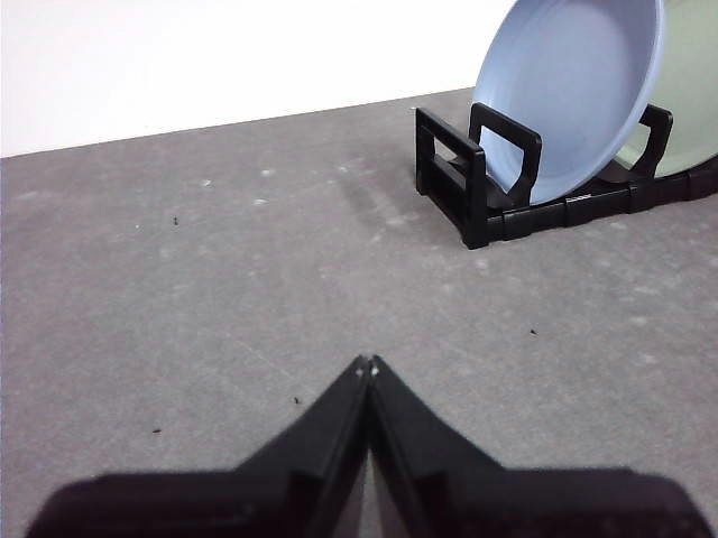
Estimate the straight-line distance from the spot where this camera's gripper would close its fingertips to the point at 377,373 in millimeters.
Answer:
7

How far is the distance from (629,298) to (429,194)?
203 mm

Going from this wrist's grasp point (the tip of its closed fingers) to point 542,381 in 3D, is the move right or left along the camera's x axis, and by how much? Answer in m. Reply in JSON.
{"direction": "right", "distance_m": 0.093}

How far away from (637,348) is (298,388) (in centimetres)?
19.3

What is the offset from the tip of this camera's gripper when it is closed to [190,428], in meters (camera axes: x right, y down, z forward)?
(-0.093, 0.053, 0.141)

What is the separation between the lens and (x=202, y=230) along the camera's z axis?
1.454ft

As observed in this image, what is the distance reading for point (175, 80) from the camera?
0.65 metres

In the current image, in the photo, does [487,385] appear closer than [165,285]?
Yes

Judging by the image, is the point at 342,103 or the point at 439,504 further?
the point at 342,103

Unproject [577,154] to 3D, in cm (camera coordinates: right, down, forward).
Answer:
(15.8, -8.8, 38.6)

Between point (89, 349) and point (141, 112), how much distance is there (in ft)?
1.44

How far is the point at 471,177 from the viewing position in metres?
0.36

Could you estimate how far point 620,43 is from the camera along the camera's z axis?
1.204ft

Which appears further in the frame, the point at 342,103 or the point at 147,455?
the point at 342,103

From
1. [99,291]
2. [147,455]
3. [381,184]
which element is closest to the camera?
[147,455]

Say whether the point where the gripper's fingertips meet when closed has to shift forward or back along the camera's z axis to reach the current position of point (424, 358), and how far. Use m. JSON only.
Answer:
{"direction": "forward", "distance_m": 0.173}

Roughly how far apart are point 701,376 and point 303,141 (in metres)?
0.48

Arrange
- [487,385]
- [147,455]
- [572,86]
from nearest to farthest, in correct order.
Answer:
[147,455] → [487,385] → [572,86]

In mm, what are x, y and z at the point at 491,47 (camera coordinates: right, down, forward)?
(113, -203, 466)

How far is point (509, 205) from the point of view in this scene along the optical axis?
397 mm

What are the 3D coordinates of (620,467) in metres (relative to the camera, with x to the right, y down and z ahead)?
(0.113, 0.089, 0.229)

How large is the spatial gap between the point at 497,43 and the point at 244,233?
0.28m

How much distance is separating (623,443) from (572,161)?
8.77 inches

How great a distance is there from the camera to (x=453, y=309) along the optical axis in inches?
13.01

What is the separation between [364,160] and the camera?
0.55 meters

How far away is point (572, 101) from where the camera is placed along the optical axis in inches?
15.79

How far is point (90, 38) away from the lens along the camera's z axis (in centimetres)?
60.6
